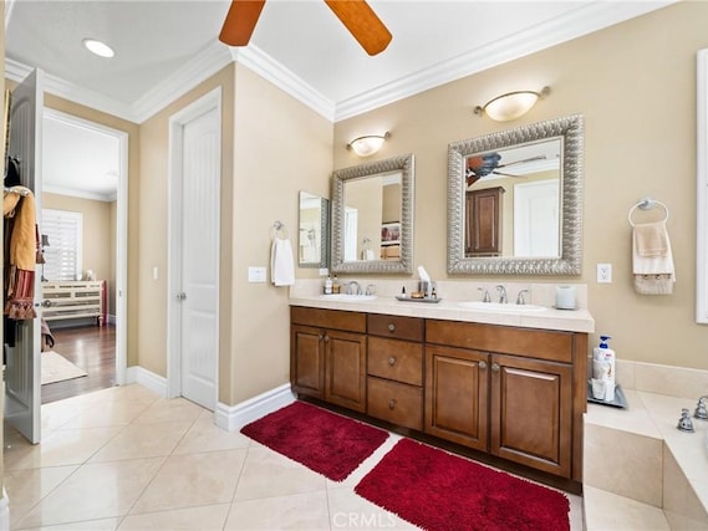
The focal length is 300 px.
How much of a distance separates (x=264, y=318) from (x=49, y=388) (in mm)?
2202

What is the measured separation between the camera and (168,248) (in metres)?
2.63

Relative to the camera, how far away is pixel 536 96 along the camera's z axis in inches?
78.0

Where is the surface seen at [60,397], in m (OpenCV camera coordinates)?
(-2.47, 1.11, 2.59)

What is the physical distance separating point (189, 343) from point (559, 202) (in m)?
3.01

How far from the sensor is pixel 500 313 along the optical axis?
161 centimetres

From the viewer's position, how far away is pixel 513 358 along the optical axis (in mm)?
1580

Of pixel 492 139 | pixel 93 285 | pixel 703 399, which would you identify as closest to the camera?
pixel 703 399

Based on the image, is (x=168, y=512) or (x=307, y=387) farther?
(x=307, y=387)

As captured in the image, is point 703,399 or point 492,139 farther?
point 492,139

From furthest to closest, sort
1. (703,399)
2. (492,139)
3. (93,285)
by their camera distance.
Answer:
(93,285)
(492,139)
(703,399)

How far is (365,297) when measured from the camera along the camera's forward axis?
2536 millimetres

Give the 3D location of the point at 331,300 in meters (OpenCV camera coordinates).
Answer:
(-0.17, 0.27, 2.32)

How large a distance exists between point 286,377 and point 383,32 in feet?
7.93

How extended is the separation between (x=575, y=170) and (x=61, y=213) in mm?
7970

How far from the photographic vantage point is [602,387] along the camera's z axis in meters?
1.53

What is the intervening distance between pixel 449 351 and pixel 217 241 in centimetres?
179

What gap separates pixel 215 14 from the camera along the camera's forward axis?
187cm

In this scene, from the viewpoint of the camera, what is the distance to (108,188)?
586cm

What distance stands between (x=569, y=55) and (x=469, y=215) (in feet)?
3.76

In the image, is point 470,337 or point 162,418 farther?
point 162,418

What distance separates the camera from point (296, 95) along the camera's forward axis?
8.49ft

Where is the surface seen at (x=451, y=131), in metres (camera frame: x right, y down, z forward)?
(0.76, -1.04, 2.34)
